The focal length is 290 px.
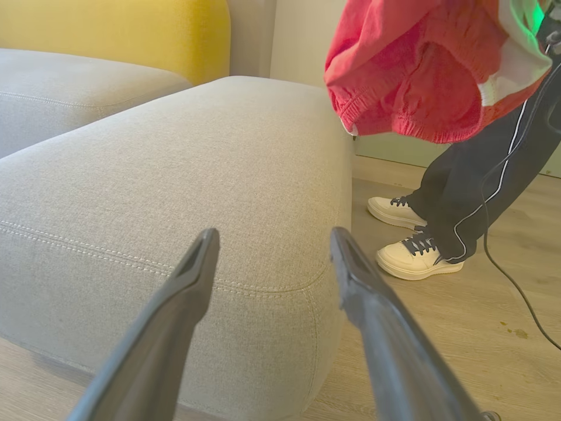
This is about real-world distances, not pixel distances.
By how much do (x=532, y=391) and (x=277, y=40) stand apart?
152.6 cm

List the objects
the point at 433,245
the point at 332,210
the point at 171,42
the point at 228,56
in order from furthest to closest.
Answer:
the point at 228,56 > the point at 171,42 > the point at 433,245 > the point at 332,210

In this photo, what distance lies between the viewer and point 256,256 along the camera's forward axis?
1.018 feet

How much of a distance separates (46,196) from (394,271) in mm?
779

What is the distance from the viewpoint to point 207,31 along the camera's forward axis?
1.03 m

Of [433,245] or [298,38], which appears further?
[298,38]

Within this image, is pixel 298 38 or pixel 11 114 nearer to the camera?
pixel 11 114

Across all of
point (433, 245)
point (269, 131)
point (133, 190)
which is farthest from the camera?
point (433, 245)

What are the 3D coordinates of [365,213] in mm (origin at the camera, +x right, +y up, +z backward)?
(320, -12, -1079)

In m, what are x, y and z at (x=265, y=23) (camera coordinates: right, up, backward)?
(-0.065, 0.804, -1.195)

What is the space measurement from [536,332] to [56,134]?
1.34m

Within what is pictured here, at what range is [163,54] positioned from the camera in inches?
40.78

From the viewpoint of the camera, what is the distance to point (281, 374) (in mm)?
323

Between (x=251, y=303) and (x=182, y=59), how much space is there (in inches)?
41.14

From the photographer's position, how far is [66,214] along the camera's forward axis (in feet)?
1.07

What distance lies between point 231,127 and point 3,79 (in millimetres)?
717

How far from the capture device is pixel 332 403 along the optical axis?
52.4cm

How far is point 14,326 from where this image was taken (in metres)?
0.38

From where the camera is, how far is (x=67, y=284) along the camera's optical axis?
31.5 centimetres

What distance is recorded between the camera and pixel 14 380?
1.566ft

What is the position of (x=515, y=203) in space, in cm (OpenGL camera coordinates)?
(107.5, 3.0, -127.3)

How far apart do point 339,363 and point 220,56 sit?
116.0 centimetres

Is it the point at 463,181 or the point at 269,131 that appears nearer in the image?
the point at 269,131
